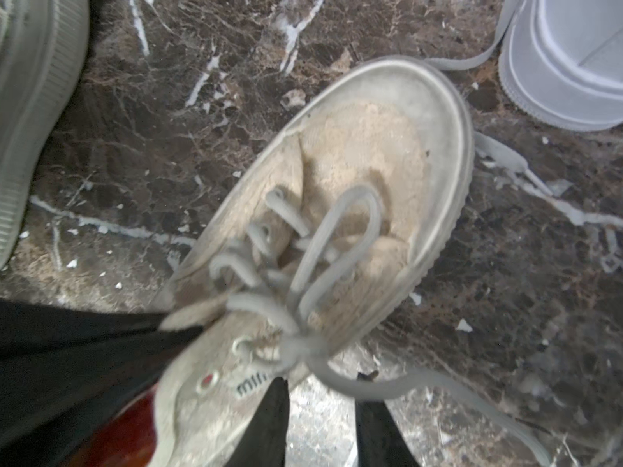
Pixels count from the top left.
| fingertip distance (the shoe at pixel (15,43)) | 0.270 meters |
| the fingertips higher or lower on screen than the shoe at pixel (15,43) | lower |
